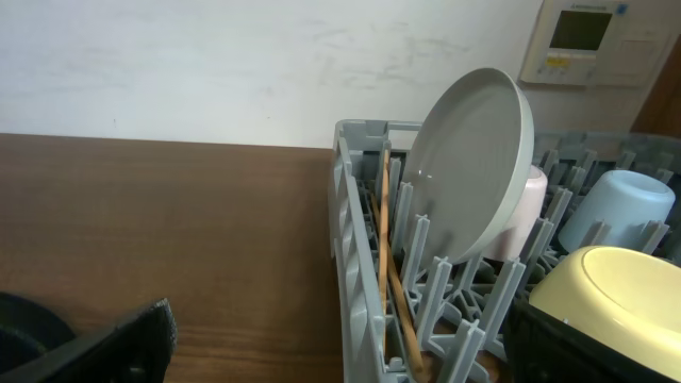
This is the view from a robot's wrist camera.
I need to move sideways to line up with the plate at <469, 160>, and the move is 4.7 inches right.
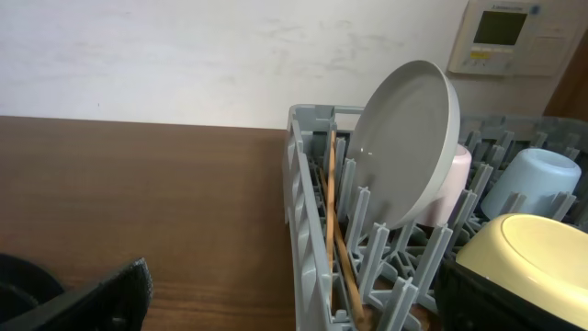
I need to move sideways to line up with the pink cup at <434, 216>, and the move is 6.3 inches right.
